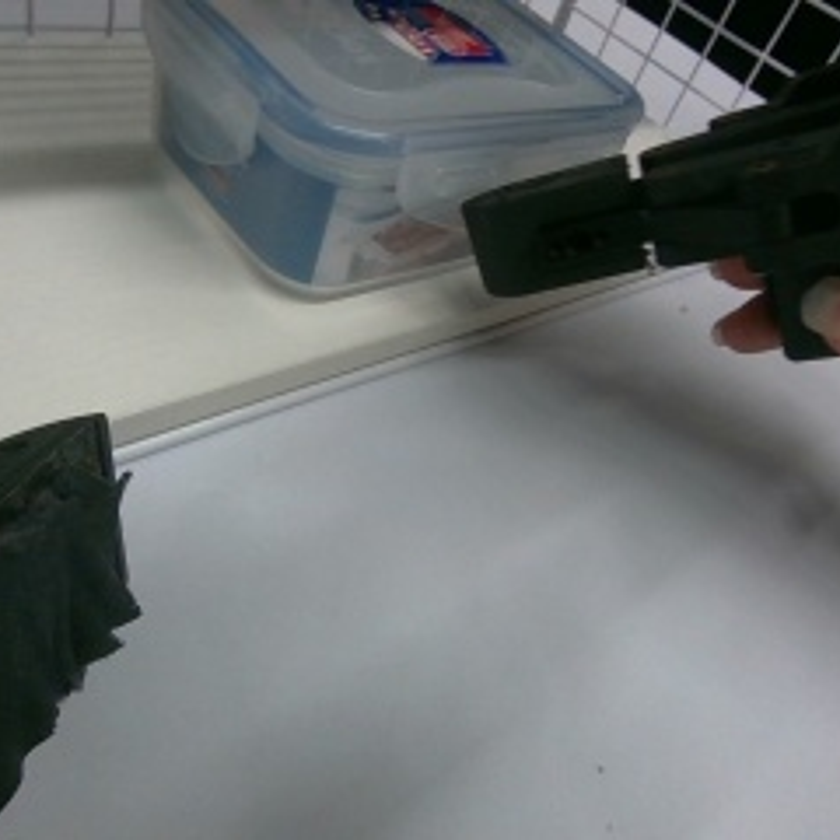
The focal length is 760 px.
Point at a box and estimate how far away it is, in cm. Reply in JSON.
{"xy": [355, 113], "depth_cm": 16.5}
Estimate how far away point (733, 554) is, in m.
0.204
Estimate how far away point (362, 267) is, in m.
0.201
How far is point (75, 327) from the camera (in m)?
0.165
